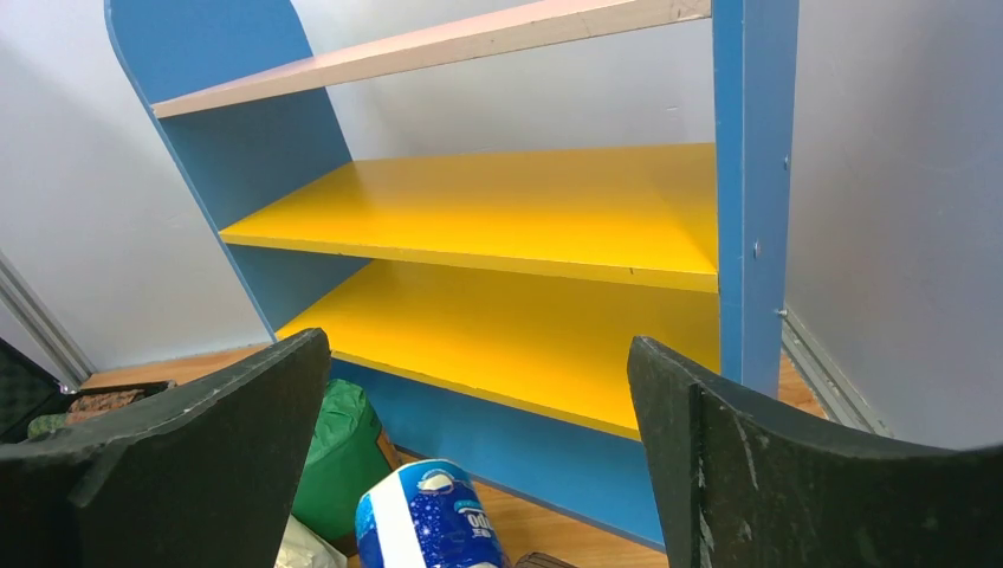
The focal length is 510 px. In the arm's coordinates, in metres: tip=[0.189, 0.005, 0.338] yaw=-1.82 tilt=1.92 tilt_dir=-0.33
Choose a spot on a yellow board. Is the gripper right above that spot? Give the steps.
Yellow board: pixel (600, 213)
Going straight down, the gripper lands at: (520, 484)
Gap right in the picture ≈ 0.063 m
Gap up in the picture ≈ 0.199 m
Picture right, in the arm's axes = (cos(yaw), sin(yaw)) = (cos(-1.82), sin(-1.82)) = (-0.247, -0.969)
Picture up, in the arm's axes = (-sin(yaw), cos(yaw)) = (0.969, -0.247)
Move = gap right × picture right + gap up × picture up = 0.063 × (-0.247, -0.969) + 0.199 × (0.969, -0.247) = (0.177, -0.110) m
New position = tip + move = (0.189, 0.005) + (0.177, -0.110) = (0.366, -0.105) m
Length of the move = √(0.177² + (-0.110)²) = 0.208 m
Lined up (within 0.02 m)? 0.208 ≥ 0.02, so no
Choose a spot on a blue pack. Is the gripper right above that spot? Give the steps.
Blue pack: pixel (422, 525)
Going straight down, the gripper lands at: (520, 484)
Gap right in the picture ≈ -0.102 m
Gap up in the picture ≈ 0.108 m, after correcting for the viewing angle (in raw pixels, the point is below the landing spot)
Picture right, in the arm's axes = (cos(yaw), sin(yaw)) = (cos(-1.82), sin(-1.82)) = (-0.247, -0.969)
Picture up, in the arm's axes = (-sin(yaw), cos(yaw)) = (0.969, -0.247)
Move = gap right × picture right + gap up × picture up = -0.102 × (-0.247, -0.969) + 0.108 × (0.969, -0.247) = (0.130, 0.072) m
New position = tip + move = (0.189, 0.005) + (0.130, 0.072) = (0.319, 0.077) m
Length of the move = √(0.130² + 0.072²) = 0.149 m
Lined up (within 0.02 m)? 0.149 ≥ 0.02, so no
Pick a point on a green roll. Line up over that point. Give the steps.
Green roll: pixel (349, 456)
Going straight down, the gripper lands at: (520, 484)
Gap right in the picture ≈ -0.184 m
Gap up in the picture ≈ 0.193 m
Picture right, in the arm's axes = (cos(yaw), sin(yaw)) = (cos(-1.82), sin(-1.82)) = (-0.247, -0.969)
Picture up, in the arm's axes = (-sin(yaw), cos(yaw)) = (0.969, -0.247)
Move = gap right × picture right + gap up × picture up = -0.184 × (-0.247, -0.969) + 0.193 × (0.969, -0.247) = (0.232, 0.131) m
New position = tip + move = (0.189, 0.005) + (0.232, 0.131) = (0.421, 0.136) m
Length of the move = √(0.232² + 0.131²) = 0.266 m
Already lined up (within 0.02 m)? 0.266 ≥ 0.02, so no
